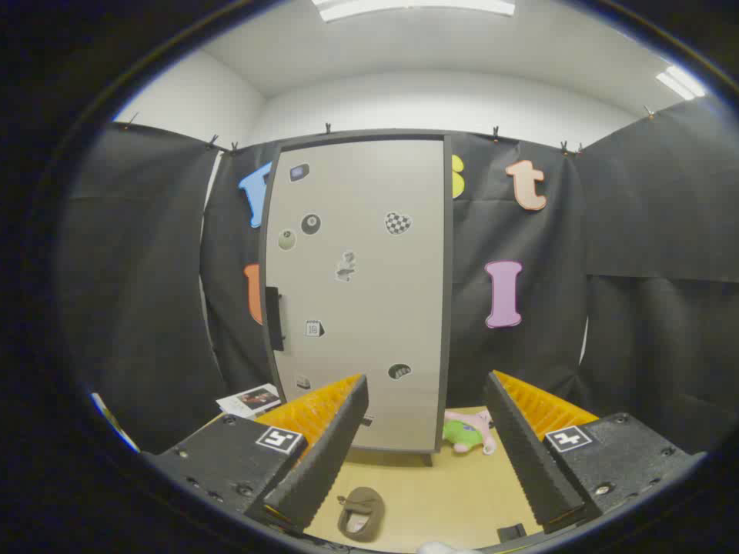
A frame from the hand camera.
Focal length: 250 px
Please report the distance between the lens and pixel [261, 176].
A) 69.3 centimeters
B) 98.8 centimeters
B
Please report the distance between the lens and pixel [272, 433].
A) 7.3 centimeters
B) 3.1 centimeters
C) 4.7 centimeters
A
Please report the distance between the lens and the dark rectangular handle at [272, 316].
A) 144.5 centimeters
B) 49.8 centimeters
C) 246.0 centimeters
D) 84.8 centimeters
B
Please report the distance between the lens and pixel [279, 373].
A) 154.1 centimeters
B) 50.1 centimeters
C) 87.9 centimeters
B
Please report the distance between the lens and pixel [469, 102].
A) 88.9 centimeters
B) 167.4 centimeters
A
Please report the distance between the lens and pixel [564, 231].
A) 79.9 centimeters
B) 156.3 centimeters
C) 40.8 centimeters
A
